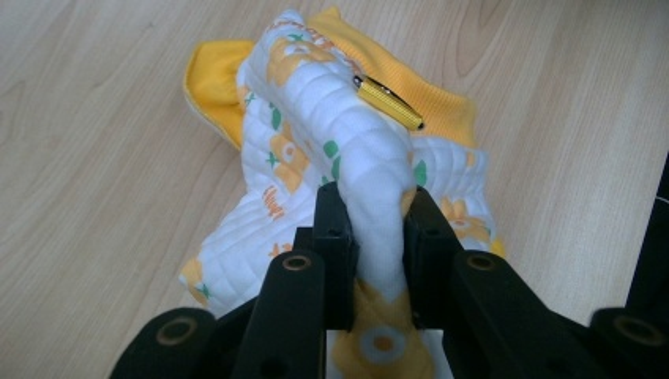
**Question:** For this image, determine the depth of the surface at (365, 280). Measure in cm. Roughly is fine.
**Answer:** 9 centimeters

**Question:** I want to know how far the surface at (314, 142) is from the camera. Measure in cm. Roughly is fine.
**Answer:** 10 centimeters

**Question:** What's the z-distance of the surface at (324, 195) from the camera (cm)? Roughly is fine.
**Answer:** 10 centimeters

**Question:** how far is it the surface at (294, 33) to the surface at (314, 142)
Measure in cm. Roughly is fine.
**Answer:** 4 centimeters

